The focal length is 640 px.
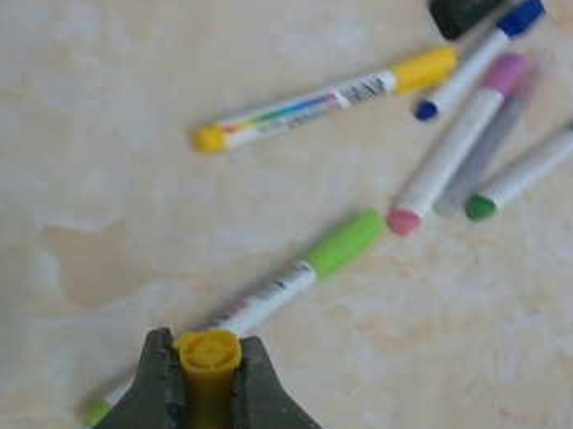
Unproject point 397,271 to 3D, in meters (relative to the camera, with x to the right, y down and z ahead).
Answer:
(0.048, 0.025, 0.285)

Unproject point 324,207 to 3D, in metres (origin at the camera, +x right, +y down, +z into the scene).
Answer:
(0.015, -0.002, 0.265)

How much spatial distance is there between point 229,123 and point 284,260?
5.7cm

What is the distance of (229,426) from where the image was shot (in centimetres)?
8.9

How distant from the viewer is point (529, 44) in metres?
0.362

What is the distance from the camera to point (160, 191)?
22.2 centimetres

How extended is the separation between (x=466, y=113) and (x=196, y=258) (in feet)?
0.522

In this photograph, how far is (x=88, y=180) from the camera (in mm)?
206

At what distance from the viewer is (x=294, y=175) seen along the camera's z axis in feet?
0.844

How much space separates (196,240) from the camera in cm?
22.8

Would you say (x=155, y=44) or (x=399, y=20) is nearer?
(x=155, y=44)

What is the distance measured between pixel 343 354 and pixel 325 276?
3.3 centimetres

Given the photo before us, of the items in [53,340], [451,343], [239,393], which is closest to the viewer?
[239,393]

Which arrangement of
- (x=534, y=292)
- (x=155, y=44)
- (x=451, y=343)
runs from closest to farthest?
(x=155, y=44)
(x=451, y=343)
(x=534, y=292)

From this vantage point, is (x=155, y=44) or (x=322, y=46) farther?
(x=322, y=46)

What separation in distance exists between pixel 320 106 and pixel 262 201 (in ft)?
0.146

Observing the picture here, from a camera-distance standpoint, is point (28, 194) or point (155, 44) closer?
point (28, 194)

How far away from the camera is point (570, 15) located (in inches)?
15.25

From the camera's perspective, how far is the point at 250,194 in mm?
244

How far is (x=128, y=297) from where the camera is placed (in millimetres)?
209

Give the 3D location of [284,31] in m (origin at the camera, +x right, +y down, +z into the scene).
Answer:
(-0.001, -0.072, 0.263)

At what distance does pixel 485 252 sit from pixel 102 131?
7.83 inches

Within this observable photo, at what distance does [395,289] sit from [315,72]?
99 mm
